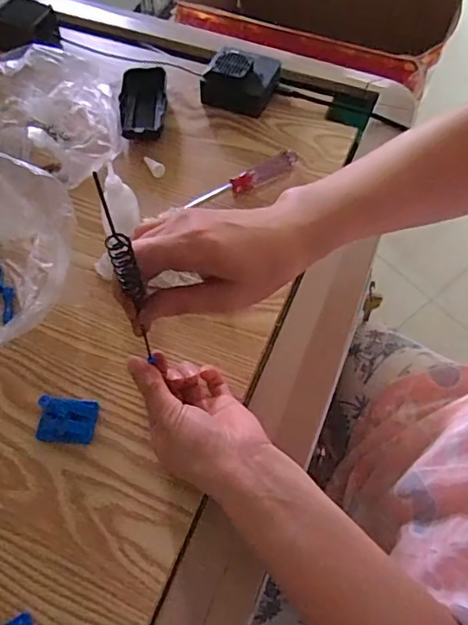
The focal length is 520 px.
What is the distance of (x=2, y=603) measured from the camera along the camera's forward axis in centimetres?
36.0

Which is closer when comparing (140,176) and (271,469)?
(271,469)

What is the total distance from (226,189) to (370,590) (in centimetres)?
38.4

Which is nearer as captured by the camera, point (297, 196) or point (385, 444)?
point (297, 196)

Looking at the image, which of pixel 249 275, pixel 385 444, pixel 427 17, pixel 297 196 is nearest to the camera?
pixel 249 275

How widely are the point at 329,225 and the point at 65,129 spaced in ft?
1.30

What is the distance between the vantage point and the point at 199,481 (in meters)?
0.35

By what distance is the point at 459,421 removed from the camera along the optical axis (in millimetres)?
469

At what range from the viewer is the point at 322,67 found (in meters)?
0.68

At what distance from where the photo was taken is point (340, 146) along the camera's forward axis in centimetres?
58.6

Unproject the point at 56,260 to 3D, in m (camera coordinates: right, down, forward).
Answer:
(-0.160, -0.047, 0.465)

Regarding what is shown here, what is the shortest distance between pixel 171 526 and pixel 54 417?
12.1cm

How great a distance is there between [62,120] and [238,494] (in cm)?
46.8

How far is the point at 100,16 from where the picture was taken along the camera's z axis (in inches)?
28.70

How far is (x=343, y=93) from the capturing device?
637mm

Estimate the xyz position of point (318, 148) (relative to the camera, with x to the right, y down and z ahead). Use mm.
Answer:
(94, -185, 584)

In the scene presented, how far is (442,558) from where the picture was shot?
0.38 metres

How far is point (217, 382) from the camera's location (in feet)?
1.39

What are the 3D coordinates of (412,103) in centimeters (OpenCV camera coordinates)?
(21.6, -25.6, 63.5)

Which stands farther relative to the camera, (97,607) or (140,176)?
(140,176)

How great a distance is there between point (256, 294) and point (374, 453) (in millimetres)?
299

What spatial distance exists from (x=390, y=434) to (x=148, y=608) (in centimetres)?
29.6

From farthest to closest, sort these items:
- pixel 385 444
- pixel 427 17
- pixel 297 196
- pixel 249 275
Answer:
pixel 427 17 → pixel 385 444 → pixel 297 196 → pixel 249 275
